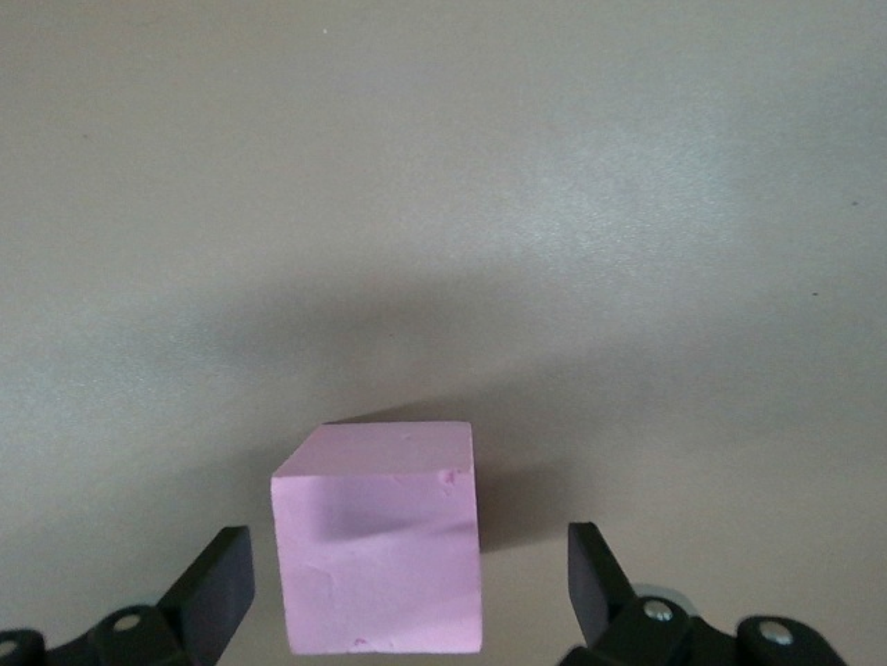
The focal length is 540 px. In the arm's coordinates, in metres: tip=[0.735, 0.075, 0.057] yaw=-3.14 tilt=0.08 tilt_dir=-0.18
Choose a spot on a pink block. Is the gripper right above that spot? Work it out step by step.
Pink block: at (377, 555)
Going straight down, the gripper lands at: (412, 526)
Offset right in the picture ≈ -0.011 m
Offset up in the picture ≈ -0.010 m
Picture right, in the arm's axes = (cos(yaw), sin(yaw)) = (cos(-3.14), sin(-3.14)) = (-1.000, -0.002)
Picture up, in the arm's axes = (-sin(yaw), cos(yaw)) = (0.002, -1.000)
Move = offset right × picture right + offset up × picture up = -0.011 × (-1.000, -0.002) + (-0.010) × (0.002, -1.000) = (0.011, 0.010) m
Target = tip + move = (0.735, 0.075) + (0.011, 0.010) = (0.746, 0.085) m
Length of the move = √(0.011² + 0.010²) = 0.015 m
Lined up (within 0.02 m)? 0.015 < 0.02, so yes
